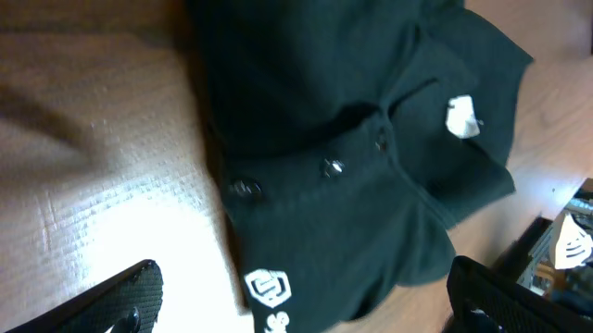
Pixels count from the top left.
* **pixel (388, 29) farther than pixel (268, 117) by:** 2.9 centimetres
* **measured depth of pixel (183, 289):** 15.5 centimetres
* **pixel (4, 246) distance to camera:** 10.9 centimetres
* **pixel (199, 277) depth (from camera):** 15.9 centimetres
